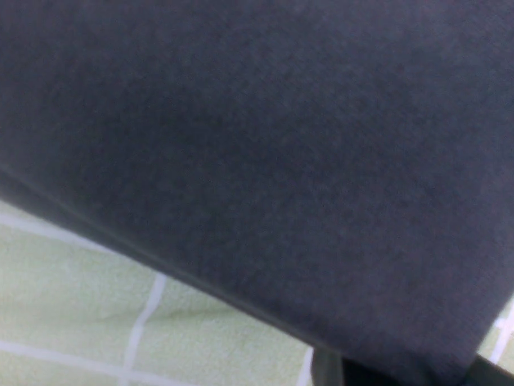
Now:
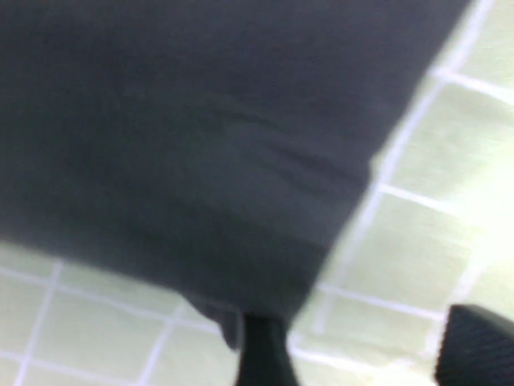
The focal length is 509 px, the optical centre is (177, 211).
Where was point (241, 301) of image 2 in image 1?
out of view
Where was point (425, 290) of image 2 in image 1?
out of view
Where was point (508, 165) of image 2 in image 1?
out of view
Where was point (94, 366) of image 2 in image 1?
out of view
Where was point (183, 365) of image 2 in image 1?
out of view
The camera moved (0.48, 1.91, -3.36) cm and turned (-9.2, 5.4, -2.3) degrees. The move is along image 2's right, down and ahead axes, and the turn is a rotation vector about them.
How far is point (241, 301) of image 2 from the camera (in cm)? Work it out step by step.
Same point in image 1: out of view, so can't triangulate
Estimated depth ≈ 19.4 cm
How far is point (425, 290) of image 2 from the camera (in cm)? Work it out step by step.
Same point in image 1: out of view, so can't triangulate
Estimated depth ≈ 19.8 cm
